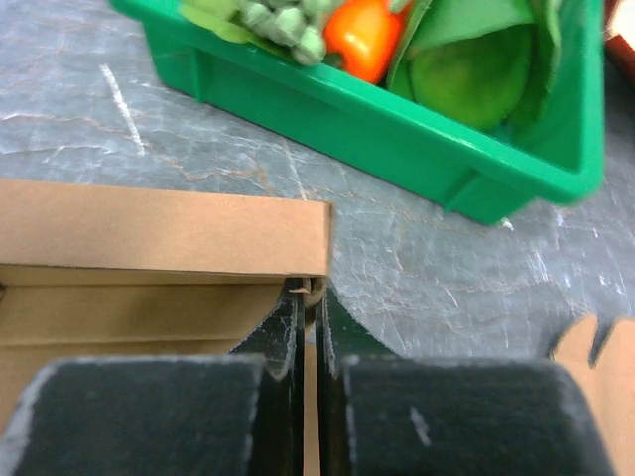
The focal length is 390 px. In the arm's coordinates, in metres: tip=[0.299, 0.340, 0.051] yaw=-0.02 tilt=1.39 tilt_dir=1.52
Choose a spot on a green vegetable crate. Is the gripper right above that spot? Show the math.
Green vegetable crate: pixel (483, 176)
Where the gripper would land: (309, 286)
Error right in the picture ~ 0.080 m
Error up in the picture ~ 0.056 m
Picture right, in the arm's axes = (cos(yaw), sin(yaw)) = (cos(-0.02), sin(-0.02)) = (1.000, -0.020)
Picture up, in the arm's axes = (-sin(yaw), cos(yaw)) = (0.020, 1.000)
Move = error right * picture right + error up * picture up = 0.080 * (1.000, -0.020) + 0.056 * (0.020, 1.000) = (0.081, 0.054) m
New position = tip + move = (0.299, 0.340) + (0.081, 0.054) = (0.380, 0.394) m
Length of the move = sqrt(0.081**2 + 0.054**2) = 0.097 m
Lined up (within 0.02 m)? 0.097 >= 0.02, so no
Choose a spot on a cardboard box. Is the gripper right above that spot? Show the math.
Cardboard box: pixel (93, 250)
Where the gripper would land: (309, 286)
Error right in the picture ~ -0.062 m
Error up in the picture ~ -0.013 m (as if seen from straight overhead; perspective puts the point's pixel above the landing spot)
Picture right, in the arm's axes = (cos(yaw), sin(yaw)) = (cos(-0.02), sin(-0.02)) = (1.000, -0.020)
Picture up, in the arm's axes = (-sin(yaw), cos(yaw)) = (0.020, 1.000)
Move = error right * picture right + error up * picture up = -0.062 * (1.000, -0.020) + (-0.013) * (0.020, 1.000) = (-0.062, -0.012) m
New position = tip + move = (0.299, 0.340) + (-0.062, -0.012) = (0.237, 0.328) m
Length of the move = sqrt((-0.062)**2 + (-0.012)**2) = 0.063 m
Lined up (within 0.02 m)? 0.063 >= 0.02, so no
